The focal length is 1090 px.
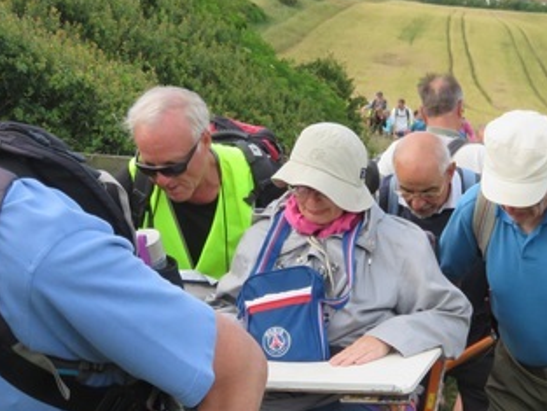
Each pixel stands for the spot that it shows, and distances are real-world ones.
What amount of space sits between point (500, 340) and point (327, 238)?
3.25 feet

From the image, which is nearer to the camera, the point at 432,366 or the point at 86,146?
the point at 432,366

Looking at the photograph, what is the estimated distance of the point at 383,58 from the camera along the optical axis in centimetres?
5025

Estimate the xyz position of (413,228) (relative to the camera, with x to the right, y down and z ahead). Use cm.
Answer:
(50, 8, 389)

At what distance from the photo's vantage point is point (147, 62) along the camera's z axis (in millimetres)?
10840

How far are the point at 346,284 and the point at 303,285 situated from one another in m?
0.16

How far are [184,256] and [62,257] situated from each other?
106 inches

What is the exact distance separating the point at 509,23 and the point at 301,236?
5966 cm

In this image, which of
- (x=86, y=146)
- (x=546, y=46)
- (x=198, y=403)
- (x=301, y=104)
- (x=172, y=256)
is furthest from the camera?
(x=546, y=46)

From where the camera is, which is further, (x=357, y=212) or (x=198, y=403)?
(x=357, y=212)

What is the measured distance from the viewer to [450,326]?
11.9ft

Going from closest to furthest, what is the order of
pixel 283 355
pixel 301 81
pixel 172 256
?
1. pixel 283 355
2. pixel 172 256
3. pixel 301 81

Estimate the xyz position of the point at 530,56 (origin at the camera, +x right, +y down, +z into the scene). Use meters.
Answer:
(12.87, -7.43, 53.44)

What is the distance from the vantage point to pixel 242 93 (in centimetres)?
1119

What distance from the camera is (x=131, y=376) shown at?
6.99ft

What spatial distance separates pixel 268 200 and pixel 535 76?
4742cm

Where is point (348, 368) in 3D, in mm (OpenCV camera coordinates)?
(232, 498, 3371)

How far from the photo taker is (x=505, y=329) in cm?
415

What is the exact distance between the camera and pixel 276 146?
517 cm

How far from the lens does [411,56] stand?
5113 cm

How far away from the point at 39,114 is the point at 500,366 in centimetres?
461

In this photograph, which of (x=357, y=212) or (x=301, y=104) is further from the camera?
(x=301, y=104)

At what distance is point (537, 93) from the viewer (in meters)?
47.2
